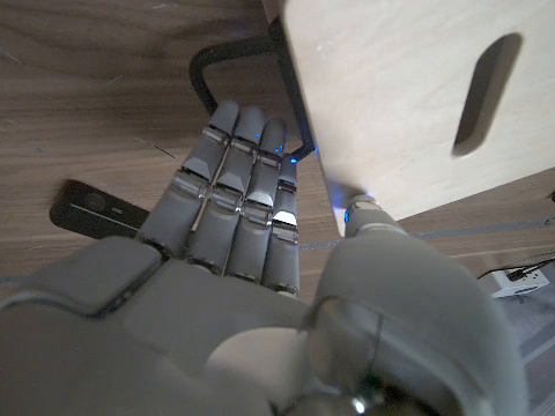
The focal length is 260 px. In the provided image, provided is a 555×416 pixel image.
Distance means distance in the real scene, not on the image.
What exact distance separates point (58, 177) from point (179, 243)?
0.231 m

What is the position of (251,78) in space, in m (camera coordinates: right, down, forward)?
(-0.022, -0.097, 0.210)

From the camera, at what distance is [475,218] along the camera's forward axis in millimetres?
463

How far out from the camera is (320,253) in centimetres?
44.9

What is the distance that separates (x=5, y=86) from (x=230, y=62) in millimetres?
163

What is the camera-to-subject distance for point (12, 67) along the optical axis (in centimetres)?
16.7

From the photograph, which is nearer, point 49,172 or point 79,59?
point 79,59

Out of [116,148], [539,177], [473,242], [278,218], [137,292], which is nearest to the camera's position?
[137,292]

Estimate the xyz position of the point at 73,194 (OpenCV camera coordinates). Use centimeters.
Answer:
(-19.7, -1.2, 23.3)

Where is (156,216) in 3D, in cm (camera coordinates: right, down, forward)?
(-4.5, 0.3, 9.1)

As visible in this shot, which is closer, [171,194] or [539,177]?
[171,194]

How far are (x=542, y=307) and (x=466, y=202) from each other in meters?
0.570

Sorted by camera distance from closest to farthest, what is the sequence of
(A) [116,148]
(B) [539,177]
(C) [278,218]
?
(C) [278,218]
(A) [116,148]
(B) [539,177]

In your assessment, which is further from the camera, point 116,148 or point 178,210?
point 116,148

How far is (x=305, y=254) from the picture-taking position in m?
0.444

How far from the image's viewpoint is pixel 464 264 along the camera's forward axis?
0.620m

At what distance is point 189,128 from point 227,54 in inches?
2.75

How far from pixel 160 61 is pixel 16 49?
9.0cm

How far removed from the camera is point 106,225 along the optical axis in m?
0.252

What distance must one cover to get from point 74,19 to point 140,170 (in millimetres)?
119

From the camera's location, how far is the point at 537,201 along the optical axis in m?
0.456

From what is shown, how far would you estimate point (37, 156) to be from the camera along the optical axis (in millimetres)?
215

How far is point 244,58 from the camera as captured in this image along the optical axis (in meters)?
0.198
